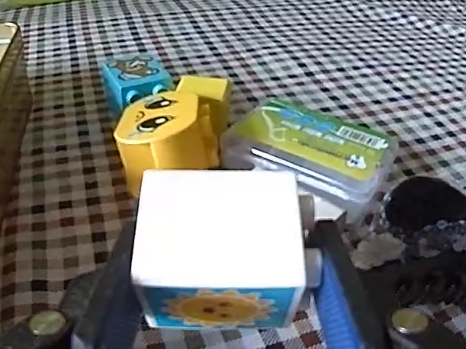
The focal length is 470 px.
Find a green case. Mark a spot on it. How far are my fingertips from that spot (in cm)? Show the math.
Where the fingertips would meet: at (226, 237), depth ≈ 13.1 cm
Green case: at (310, 148), depth ≈ 21.7 cm
Forward = object depth - fingertip depth = 21.7 - 13.1 = 8.6 cm
Right of the fingertips ≈ 3.9 cm
Down from the fingertips ≈ -1.9 cm
Total distance = √(forward² + right² + down²) = √(8.6² + 3.9² + (-1.9)²) = 9.6 cm
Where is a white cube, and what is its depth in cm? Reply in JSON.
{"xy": [219, 239], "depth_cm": 10.2}
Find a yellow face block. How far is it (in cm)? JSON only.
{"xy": [162, 136], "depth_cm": 19.2}
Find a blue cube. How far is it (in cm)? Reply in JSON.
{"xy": [135, 79], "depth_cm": 26.1}
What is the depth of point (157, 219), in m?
0.105
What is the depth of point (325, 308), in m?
0.094
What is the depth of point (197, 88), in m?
0.256
